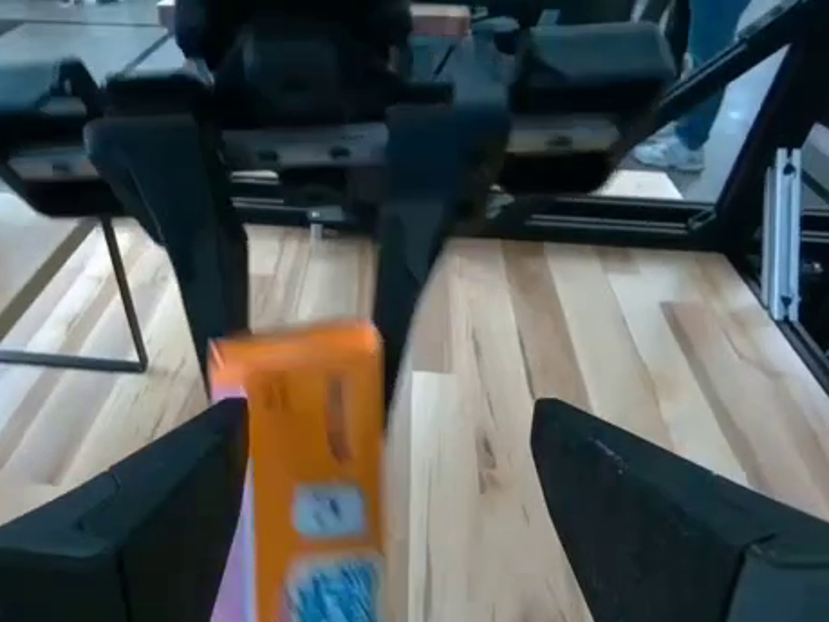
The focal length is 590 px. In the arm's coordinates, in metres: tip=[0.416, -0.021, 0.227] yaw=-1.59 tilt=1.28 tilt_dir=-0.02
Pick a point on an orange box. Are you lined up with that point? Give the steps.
Orange box: at (302, 583)
Spot straight below the gripper: (394, 492)
Error right in the image ≈ -0.019 m
Error up in the image ≈ -0.012 m
Image right, in the arm's axes = (cos(yaw), sin(yaw)) = (cos(-1.59), sin(-1.59)) = (-0.019, -1.000)
Image up, in the arm's axes = (-sin(yaw), cos(yaw)) = (1.000, -0.019)
Move = error right * image right + error up * image up = -0.019 * (-0.019, -1.000) + (-0.012) * (1.000, -0.019) = (-0.012, 0.019) m
New position = tip + move = (0.416, -0.021) + (-0.012, 0.019) = (0.404, -0.002) m
Distance to move = sqrt((-0.012)^2 + 0.019^2) = 0.022 m
Lined up (within 0.02 m)? 0.022 >= 0.02, so no
